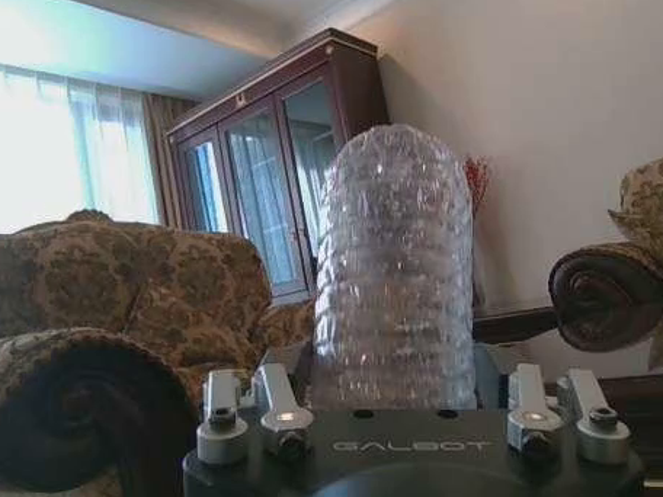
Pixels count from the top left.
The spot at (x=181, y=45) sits 312 centimeters from the camera.
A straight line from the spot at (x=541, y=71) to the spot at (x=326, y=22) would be 139 centimeters long.
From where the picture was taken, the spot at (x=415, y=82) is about 292 centimeters away.
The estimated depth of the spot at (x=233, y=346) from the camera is 153 centimeters.
